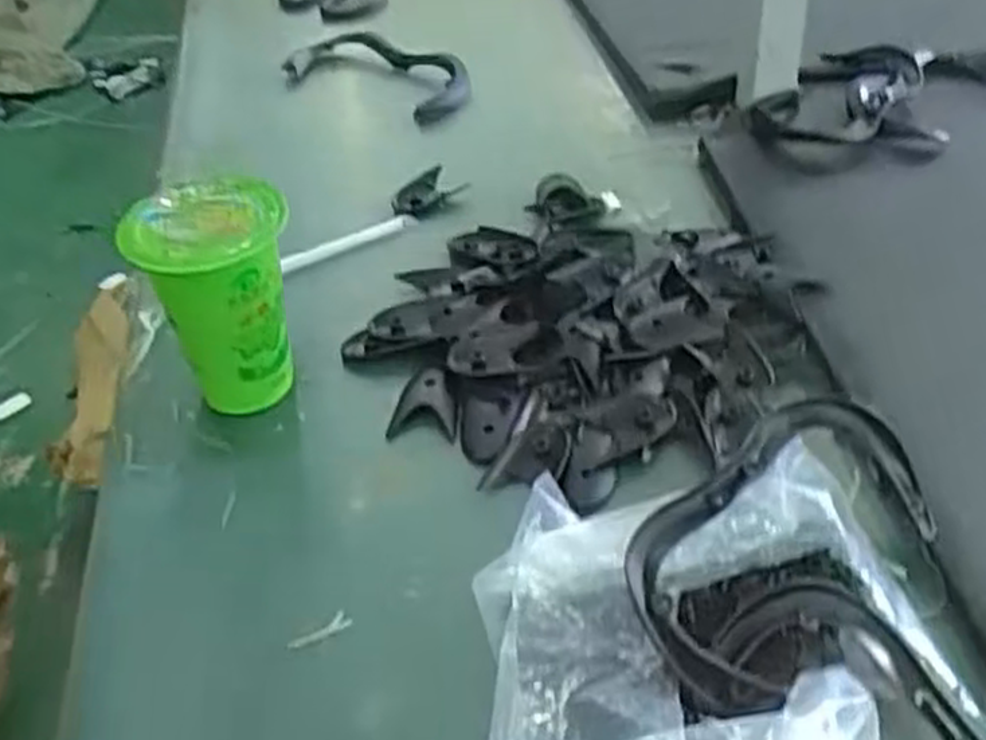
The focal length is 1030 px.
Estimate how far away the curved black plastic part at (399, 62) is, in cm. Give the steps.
Edge pixels: (296, 50), (466, 103)
Actual size ~ 17.0 cm
Size in the image = sqrt((466 - 296)**2 + (103 - 50)**2) = 178 px
Distance = focal length * actual size / size in the image = 1030 * 17.0 / 178 = 98.4 cm
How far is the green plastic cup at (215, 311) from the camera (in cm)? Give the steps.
Edge pixels: (224, 177), (224, 415)
Actual size ~ 14.2 cm
Size in the image = 415 - 177 = 238 px
Distance = focal length * actual size / size in the image = 1030 * 14.2 / 238 = 61.5 cm
